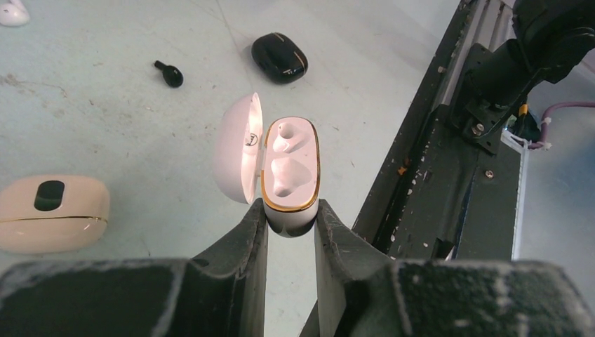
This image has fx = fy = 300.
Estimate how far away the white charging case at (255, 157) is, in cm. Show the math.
Actual size ≈ 4.2 cm
Opposite edges: (217, 138), (318, 190)
Size in the image = √((318 - 217)² + (190 - 138)²) = 114 px
Depth = focal length × actual size / size in the image = 300 × 4.2 / 114 = 11.1 cm
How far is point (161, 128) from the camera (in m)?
0.232
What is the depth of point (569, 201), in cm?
36.2
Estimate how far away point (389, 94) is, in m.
0.342
